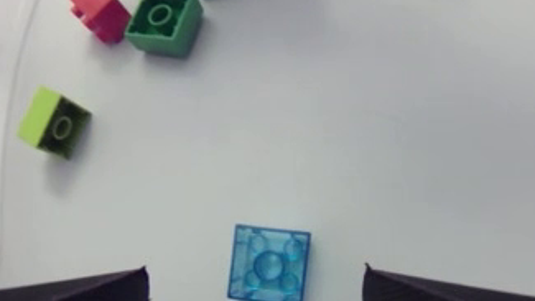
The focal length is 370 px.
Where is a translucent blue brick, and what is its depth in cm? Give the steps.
Location: (272, 250)
Edges: (233, 261), (304, 270)
Apparent size = √((304 - 233)² + (270 - 261)²) = 72 px
True size ≈ 3.2 cm
Depth = focal length × true size / apparent size = 370 × 3.2 / 72 = 16.4 cm
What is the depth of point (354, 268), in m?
0.164
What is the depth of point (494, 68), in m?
0.167
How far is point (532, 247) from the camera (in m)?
0.150
